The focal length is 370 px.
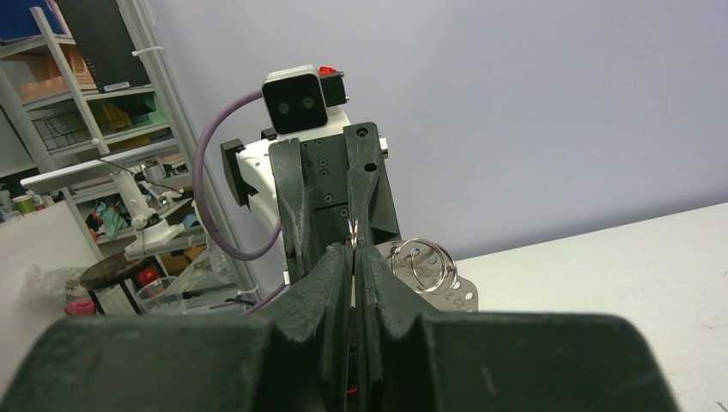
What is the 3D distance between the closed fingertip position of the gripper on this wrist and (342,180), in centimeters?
10.8

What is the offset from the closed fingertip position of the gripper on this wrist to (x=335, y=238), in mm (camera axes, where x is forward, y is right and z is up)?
(93, -14, -3)

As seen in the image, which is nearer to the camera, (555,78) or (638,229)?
(555,78)

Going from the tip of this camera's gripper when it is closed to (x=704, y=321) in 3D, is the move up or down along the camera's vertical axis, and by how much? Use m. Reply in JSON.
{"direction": "down", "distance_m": 0.132}

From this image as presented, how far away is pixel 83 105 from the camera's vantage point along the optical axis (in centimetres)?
230.0

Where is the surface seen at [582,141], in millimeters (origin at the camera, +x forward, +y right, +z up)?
(695, 415, 121)

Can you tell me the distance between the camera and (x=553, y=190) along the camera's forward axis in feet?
2.401

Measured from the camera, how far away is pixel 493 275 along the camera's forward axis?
694 mm

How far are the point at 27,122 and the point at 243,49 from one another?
8.458 feet

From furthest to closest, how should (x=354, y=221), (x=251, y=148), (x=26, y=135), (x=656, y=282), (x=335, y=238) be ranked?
(x=26, y=135) > (x=656, y=282) > (x=251, y=148) > (x=335, y=238) > (x=354, y=221)

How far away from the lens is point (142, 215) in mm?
1310

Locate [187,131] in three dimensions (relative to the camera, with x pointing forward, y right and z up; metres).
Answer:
(0.696, -0.326, 0.138)

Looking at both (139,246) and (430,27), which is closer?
(430,27)

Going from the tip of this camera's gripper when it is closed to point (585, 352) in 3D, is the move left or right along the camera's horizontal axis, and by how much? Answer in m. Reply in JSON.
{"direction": "right", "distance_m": 0.023}

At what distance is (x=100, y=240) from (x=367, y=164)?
3013 mm

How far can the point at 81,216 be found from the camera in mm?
2577

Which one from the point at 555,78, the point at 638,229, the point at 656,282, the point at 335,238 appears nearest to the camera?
the point at 335,238

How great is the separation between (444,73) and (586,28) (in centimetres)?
24.7

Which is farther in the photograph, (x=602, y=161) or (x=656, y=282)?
(x=602, y=161)

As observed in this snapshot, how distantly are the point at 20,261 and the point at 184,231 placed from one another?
1482 millimetres

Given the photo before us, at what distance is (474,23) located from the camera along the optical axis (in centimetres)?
63.0

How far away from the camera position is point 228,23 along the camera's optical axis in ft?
2.108

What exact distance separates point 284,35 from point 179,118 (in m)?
0.245

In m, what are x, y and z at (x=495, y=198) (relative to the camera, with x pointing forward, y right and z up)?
(0.741, 0.267, 0.013)

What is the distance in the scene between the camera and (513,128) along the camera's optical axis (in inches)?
27.18

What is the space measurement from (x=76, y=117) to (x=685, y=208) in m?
3.069

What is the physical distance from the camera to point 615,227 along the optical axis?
29.56 inches
